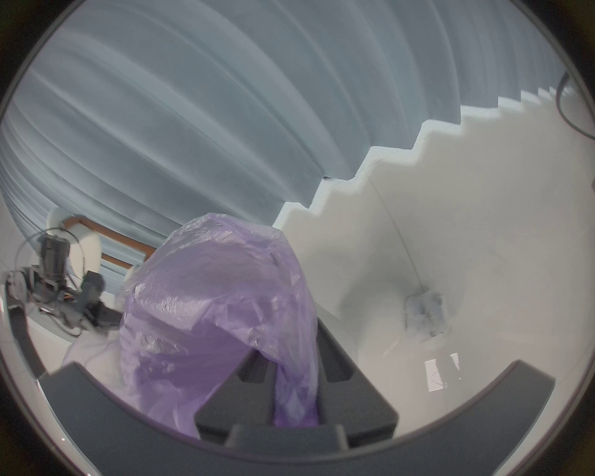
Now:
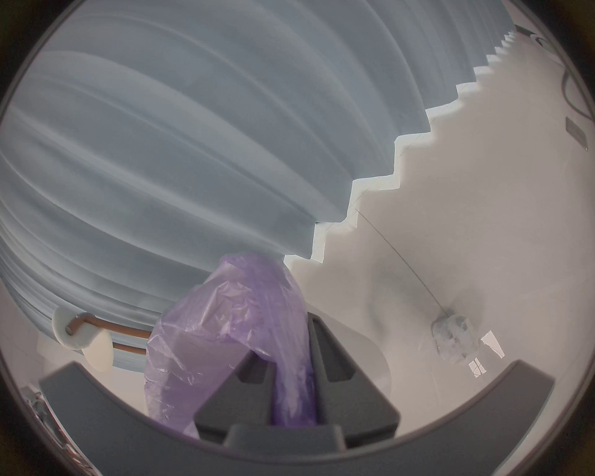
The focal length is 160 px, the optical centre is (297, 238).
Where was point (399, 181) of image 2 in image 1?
[416, 159]
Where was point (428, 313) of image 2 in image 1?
[406, 286]
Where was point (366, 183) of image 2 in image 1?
[383, 153]
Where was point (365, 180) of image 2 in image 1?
[383, 149]
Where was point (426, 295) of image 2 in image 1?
[409, 269]
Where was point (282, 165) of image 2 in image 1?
[304, 104]
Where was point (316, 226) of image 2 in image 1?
[323, 180]
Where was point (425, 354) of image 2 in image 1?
[392, 327]
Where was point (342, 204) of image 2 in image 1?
[354, 164]
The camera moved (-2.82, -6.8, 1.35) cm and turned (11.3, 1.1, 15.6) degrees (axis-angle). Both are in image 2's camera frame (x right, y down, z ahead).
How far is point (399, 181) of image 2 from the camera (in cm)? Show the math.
In image 1: (416, 159)
Lens distortion: too large to triangulate
Estimated depth: about 42.1 cm
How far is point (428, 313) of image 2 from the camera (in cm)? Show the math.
In image 1: (406, 286)
Lens distortion: too large to triangulate
Estimated depth: about 26.6 cm
